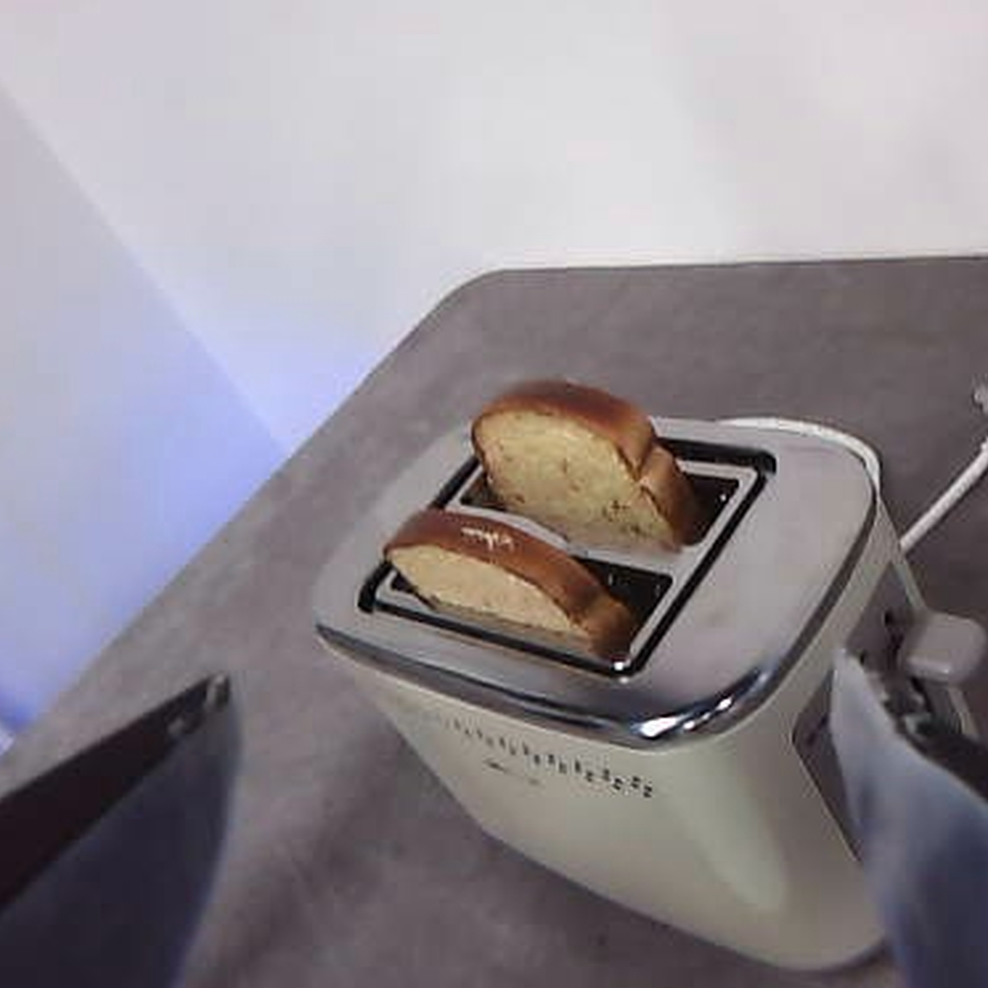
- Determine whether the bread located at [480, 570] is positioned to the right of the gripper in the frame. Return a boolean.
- false
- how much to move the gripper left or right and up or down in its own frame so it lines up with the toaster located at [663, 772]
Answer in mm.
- It's 42 mm to the right and 175 mm down.
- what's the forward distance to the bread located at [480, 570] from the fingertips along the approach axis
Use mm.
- 295 mm ahead.
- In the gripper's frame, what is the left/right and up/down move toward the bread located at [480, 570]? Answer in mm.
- The in-plane displacement from the gripper axis to the bread located at [480, 570] amounts to 24 mm to the left and 126 mm down.
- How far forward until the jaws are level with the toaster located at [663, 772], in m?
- 0.235 m or so.
